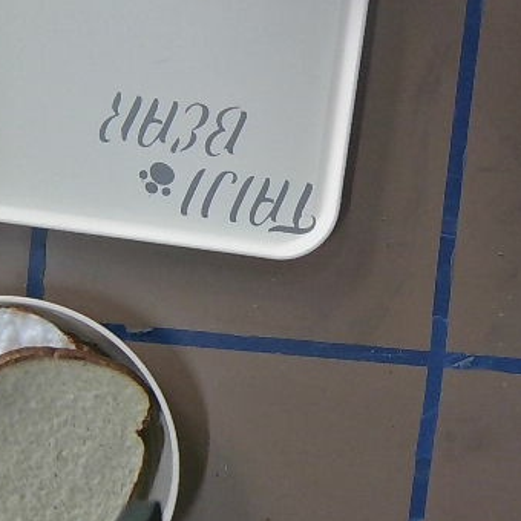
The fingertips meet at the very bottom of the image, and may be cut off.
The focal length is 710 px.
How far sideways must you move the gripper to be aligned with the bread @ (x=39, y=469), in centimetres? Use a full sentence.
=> The side-to-side move that centers the gripper on the bread @ (x=39, y=469) is 17.6 centimetres left.
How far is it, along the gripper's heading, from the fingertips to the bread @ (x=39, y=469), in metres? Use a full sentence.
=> Along the tool axis, the bread @ (x=39, y=469) sits beyond the tool tip by 0.241 metres.
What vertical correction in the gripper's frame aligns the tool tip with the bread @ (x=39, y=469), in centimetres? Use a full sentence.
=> The up/down offset of the bread @ (x=39, y=469) from the tool axis, in the end effector's frame, is 8.7 centimetres down.
